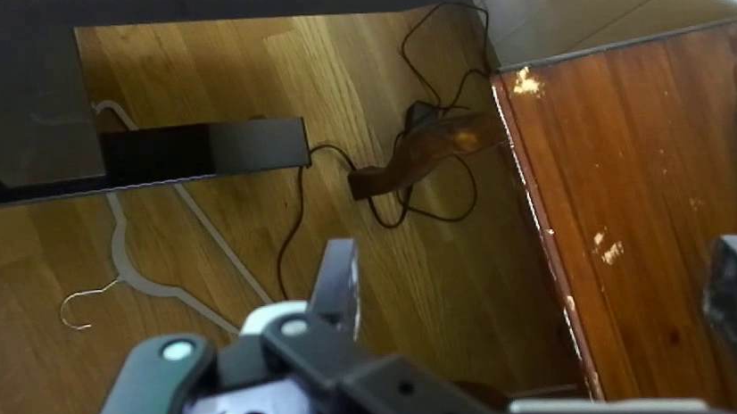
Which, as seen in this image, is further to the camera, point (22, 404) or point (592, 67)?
point (22, 404)

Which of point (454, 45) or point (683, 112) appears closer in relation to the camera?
point (683, 112)

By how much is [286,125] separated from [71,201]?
0.329m

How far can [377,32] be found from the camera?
106.6cm

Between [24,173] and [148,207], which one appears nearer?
[24,173]

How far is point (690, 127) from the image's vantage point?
0.651 meters

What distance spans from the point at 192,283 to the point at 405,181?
0.357 metres

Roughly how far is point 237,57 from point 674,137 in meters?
0.629

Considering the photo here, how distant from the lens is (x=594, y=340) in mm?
580

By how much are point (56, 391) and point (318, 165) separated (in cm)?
46.4

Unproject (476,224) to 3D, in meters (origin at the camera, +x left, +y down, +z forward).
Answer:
(-0.179, 0.028, 1.069)

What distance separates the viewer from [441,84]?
1090 mm

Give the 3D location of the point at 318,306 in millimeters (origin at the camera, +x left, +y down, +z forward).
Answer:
(9, 19, 129)

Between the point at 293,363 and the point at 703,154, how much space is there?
65.6 centimetres

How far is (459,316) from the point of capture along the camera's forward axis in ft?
3.404

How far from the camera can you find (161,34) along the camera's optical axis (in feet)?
3.137

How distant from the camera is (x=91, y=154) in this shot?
649mm

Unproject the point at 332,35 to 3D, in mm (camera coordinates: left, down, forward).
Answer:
(57, -274, 1040)

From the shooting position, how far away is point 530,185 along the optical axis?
1.904 feet

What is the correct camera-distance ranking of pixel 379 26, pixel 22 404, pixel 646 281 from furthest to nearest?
1. pixel 379 26
2. pixel 22 404
3. pixel 646 281

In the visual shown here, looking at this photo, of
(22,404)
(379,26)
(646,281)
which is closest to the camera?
(646,281)

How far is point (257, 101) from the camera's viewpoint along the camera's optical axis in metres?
0.987

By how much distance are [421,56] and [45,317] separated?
0.676m
